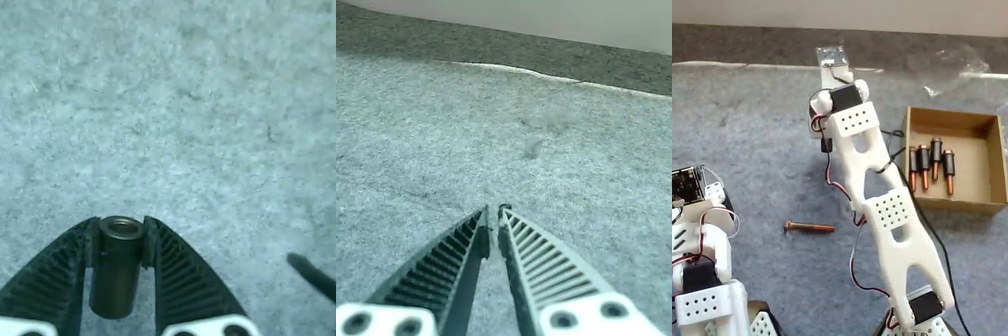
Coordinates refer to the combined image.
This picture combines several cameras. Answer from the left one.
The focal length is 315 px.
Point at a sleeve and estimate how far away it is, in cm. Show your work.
Pixel: (117, 273)
Edge pixels: (109, 318), (118, 216)
Size in pixels = √((118 - 109)² + (318 - 216)²) = 102 px
Real size ≈ 3.7 cm
Depth = focal length · real size / size in pixels = 315 · 3.7 / 102 = 11.4 cm
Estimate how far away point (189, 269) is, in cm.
9.4
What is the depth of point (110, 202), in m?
0.162
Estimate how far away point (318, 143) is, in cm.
15.0
